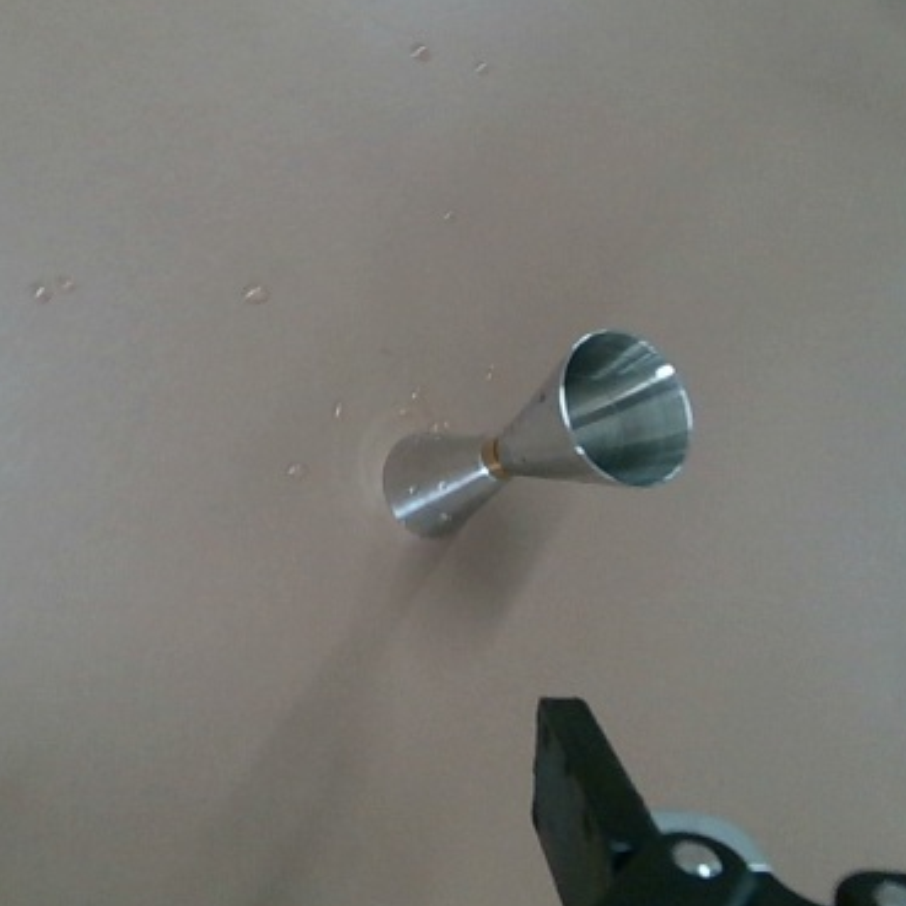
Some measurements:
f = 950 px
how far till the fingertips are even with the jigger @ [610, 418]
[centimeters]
13 centimeters

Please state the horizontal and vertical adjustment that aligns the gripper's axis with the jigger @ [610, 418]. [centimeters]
right 10 centimeters and up 3 centimeters

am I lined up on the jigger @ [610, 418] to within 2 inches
no

